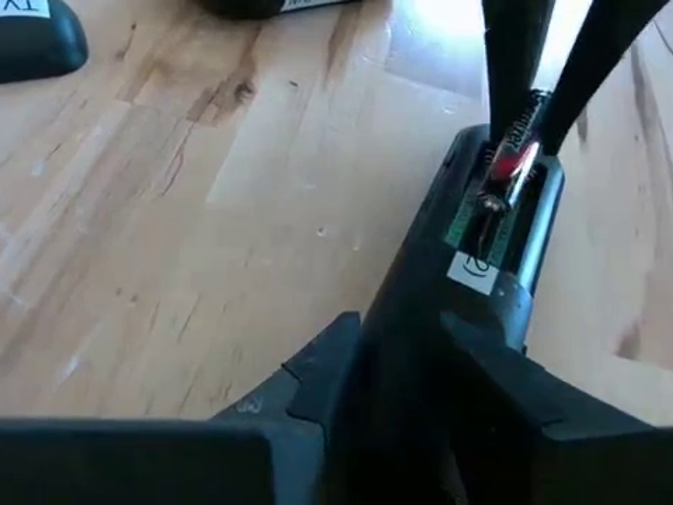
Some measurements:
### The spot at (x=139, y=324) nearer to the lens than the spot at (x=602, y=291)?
yes

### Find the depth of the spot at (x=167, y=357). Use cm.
roughly 11.5 centimetres

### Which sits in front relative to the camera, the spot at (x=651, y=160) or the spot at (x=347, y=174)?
the spot at (x=347, y=174)

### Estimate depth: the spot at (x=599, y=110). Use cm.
roughly 20.2 centimetres

